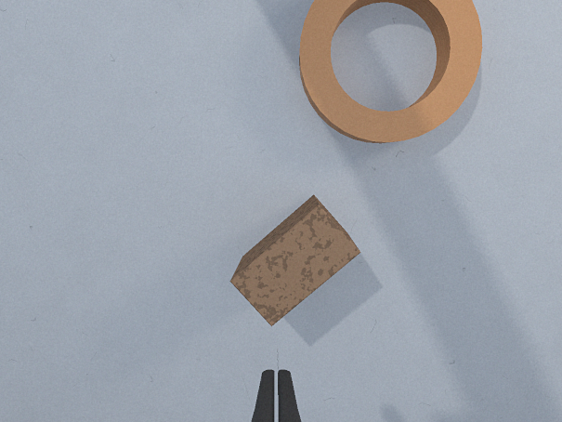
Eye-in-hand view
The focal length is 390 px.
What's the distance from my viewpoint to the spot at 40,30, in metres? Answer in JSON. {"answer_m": 0.278}
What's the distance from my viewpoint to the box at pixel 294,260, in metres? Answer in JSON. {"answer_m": 0.233}
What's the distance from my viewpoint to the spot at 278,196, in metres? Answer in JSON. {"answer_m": 0.289}
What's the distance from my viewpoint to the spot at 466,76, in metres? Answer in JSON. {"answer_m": 0.250}
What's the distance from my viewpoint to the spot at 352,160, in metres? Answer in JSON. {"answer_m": 0.284}
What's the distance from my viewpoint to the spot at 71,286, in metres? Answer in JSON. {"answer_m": 0.305}
